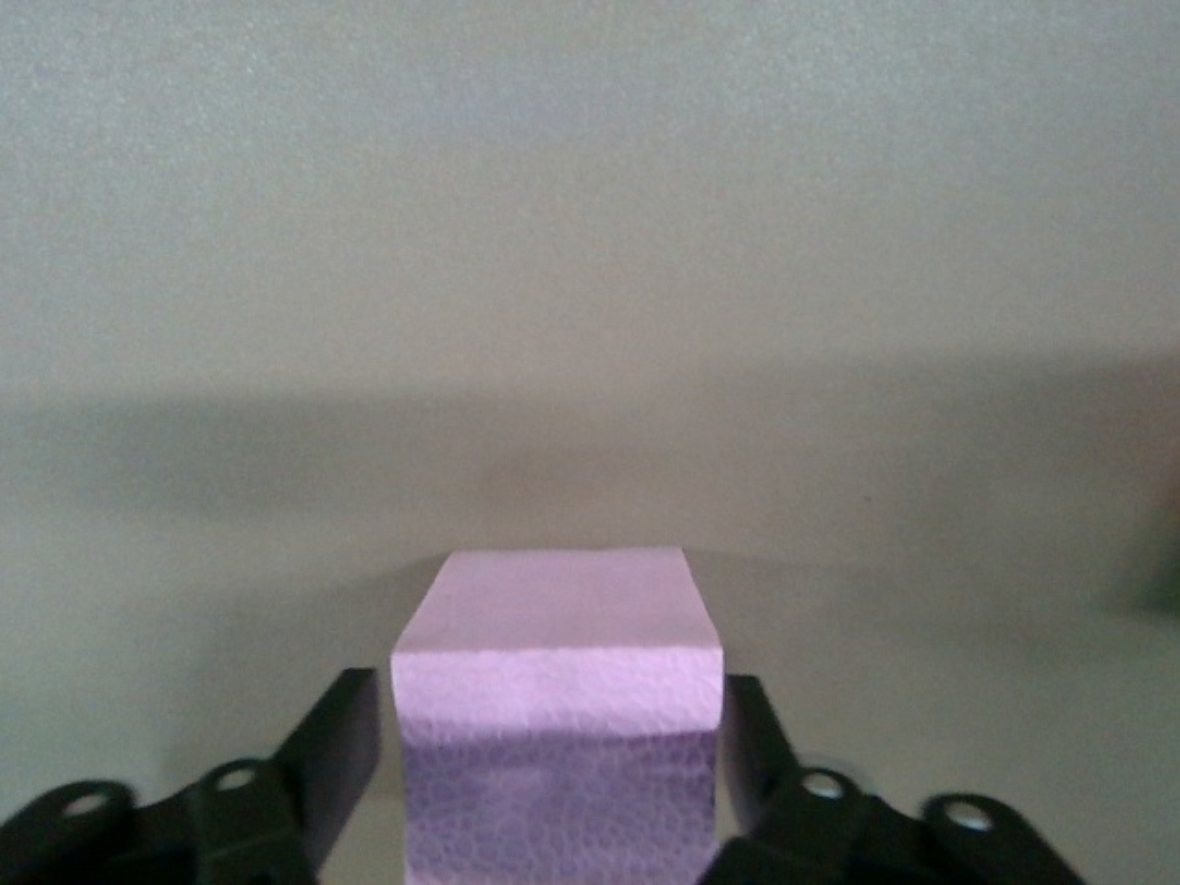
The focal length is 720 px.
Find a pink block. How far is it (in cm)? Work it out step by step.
Position in the image: (559, 672)
Edge pixels: (399, 716), (718, 716)
Apparent size = 718 - 399 = 319 px
Actual size ~ 5.4 cm
Depth = focal length * actual size / apparent size = 720 * 5.4 / 319 = 12.2 cm
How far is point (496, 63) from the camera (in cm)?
15.0
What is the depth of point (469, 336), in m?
0.166
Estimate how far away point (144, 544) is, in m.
0.181
